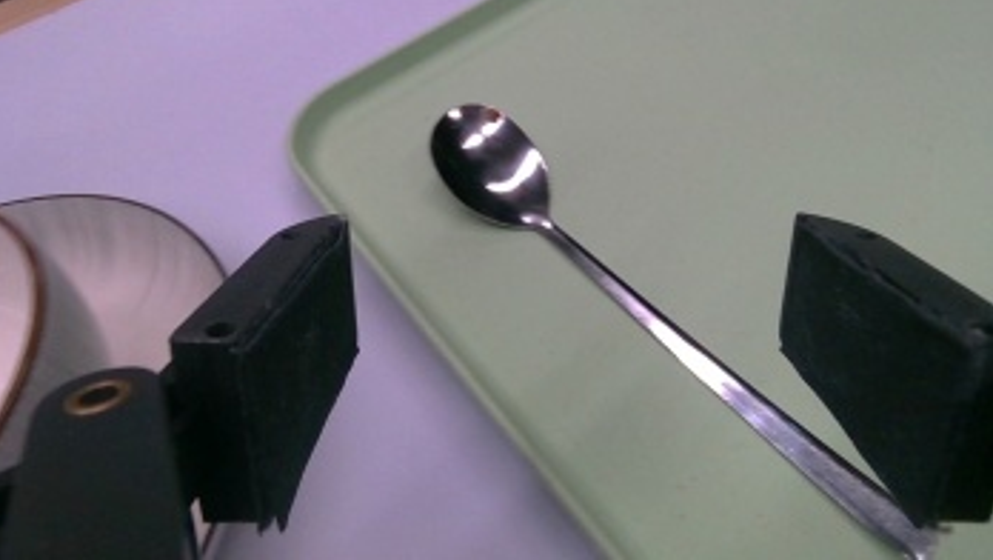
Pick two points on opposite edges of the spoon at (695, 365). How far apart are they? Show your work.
True size: about 17.1 cm
Endpoints: (441, 117), (858, 524)
Size in the image = sqrt((858 - 441)^2 + (524 - 117)^2) = 583 px
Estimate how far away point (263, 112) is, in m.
0.268
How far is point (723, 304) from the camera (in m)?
0.185
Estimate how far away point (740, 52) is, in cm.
25.4
